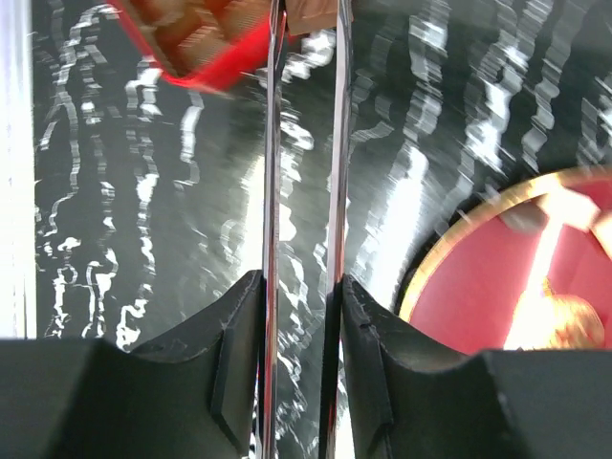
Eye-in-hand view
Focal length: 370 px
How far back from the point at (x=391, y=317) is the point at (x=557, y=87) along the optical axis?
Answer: The point at (x=557, y=87) sits 19.3 cm further back.
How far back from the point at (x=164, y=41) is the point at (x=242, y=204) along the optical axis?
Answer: The point at (x=242, y=204) sits 7.2 cm further back.
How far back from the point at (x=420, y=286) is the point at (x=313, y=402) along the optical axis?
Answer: The point at (x=313, y=402) sits 7.2 cm further back.
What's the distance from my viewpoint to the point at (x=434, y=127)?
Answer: The depth is 30.5 cm.
